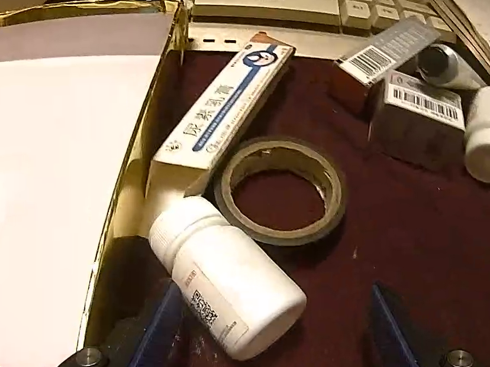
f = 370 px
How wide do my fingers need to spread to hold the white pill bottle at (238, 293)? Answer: 3.1 centimetres.
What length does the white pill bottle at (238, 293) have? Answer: 6.0 centimetres.
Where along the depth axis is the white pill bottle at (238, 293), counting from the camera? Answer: 11.1 centimetres.
